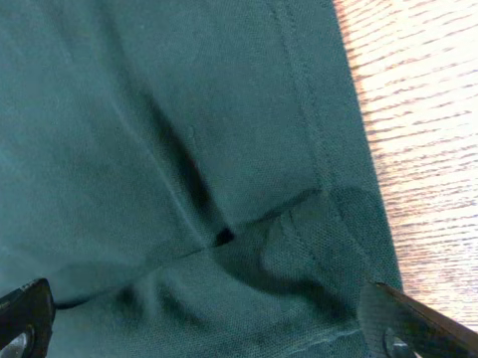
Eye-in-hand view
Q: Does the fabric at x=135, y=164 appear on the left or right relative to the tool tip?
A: left
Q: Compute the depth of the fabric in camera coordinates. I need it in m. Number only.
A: 0.150
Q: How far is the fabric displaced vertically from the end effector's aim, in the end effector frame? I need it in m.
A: up 0.014
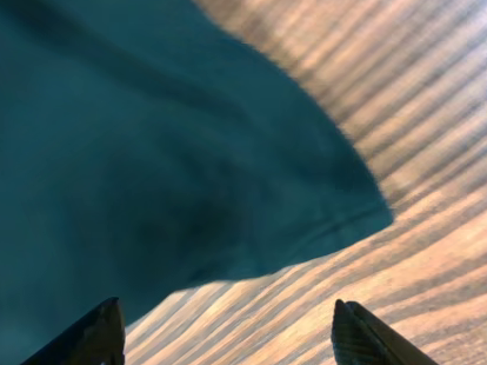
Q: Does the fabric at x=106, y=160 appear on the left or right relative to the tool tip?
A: left
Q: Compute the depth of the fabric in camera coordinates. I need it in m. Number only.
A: 0.151
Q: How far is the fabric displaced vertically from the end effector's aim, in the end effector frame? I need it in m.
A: up 0.014
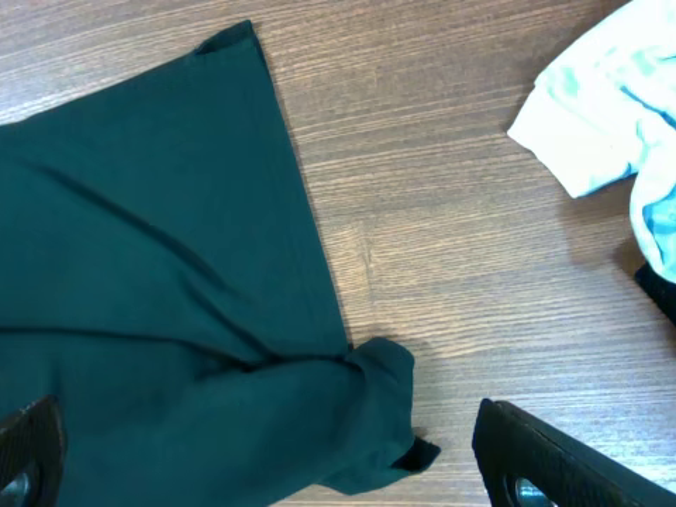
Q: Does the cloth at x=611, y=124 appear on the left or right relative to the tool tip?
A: right
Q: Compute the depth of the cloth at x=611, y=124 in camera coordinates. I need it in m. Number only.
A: 0.251
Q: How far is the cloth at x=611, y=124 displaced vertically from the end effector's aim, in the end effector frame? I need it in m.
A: up 0.031
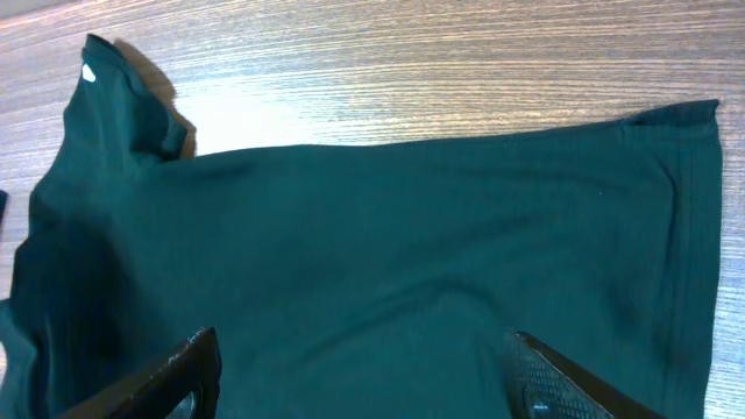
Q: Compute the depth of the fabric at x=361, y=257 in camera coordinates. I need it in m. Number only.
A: 0.267
